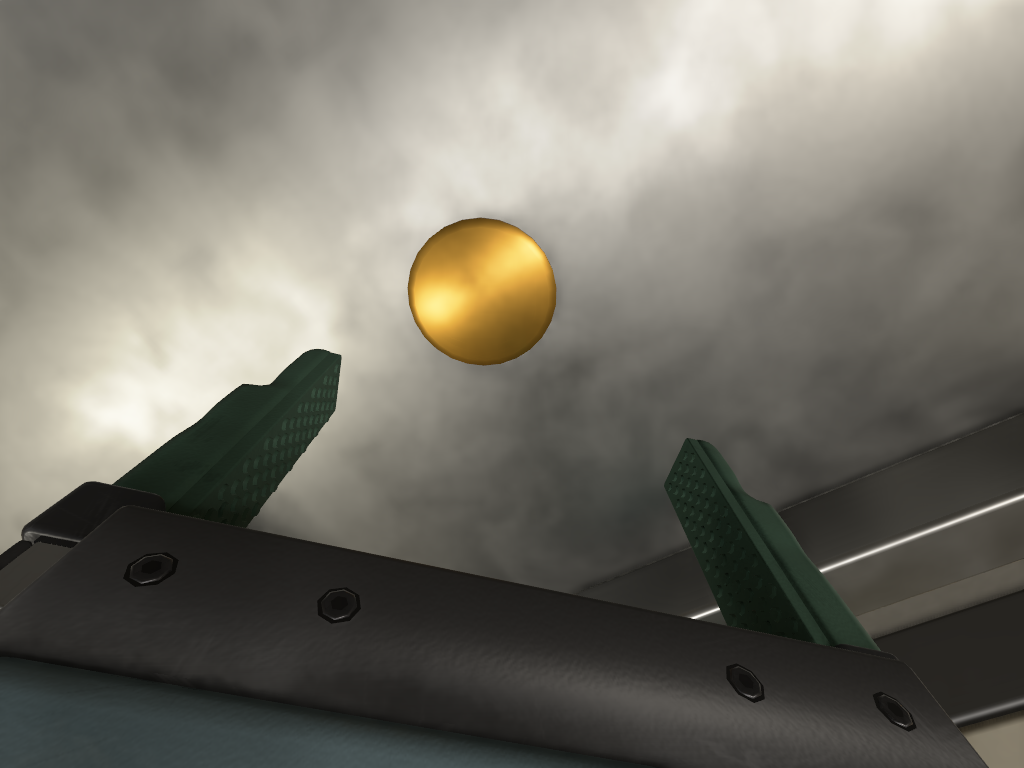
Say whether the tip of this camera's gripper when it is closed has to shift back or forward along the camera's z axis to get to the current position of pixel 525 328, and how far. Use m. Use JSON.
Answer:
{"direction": "forward", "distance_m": 0.094}

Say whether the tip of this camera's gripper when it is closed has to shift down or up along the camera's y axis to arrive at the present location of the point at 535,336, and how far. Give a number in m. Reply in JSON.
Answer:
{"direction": "up", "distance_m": 0.037}

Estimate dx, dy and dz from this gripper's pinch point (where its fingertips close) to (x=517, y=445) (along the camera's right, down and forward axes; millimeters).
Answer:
(3, 24, 133)

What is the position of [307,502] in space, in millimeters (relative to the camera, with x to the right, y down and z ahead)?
(-131, 76, 305)

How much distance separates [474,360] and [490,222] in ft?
0.233

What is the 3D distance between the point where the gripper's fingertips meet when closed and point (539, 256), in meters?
0.110

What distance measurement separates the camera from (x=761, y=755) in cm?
5.1

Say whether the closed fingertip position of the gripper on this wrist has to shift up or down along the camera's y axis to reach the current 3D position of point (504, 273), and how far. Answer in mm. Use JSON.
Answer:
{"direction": "up", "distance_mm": 67}

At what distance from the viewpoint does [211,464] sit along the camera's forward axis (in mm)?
87

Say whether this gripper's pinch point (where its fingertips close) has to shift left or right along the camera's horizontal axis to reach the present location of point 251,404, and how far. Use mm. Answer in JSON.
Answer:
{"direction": "left", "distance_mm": 58}

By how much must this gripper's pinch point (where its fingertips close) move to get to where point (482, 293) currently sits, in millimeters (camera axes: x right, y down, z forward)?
(-15, -58, 87)

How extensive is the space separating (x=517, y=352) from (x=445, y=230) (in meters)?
0.071

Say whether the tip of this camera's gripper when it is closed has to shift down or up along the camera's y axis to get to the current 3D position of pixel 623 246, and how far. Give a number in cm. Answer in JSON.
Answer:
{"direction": "up", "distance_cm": 8.1}

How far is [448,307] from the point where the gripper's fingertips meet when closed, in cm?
10.9

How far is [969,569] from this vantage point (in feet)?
0.839

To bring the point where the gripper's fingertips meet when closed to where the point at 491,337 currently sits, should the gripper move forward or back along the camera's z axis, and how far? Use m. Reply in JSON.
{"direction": "forward", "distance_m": 0.096}

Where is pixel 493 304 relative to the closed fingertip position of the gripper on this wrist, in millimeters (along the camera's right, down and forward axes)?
(-9, -53, 89)

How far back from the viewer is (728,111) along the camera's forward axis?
21.2cm

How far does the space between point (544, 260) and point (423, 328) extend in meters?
0.071

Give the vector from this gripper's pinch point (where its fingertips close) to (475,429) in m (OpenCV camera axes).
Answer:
(-0.022, 0.014, 0.129)
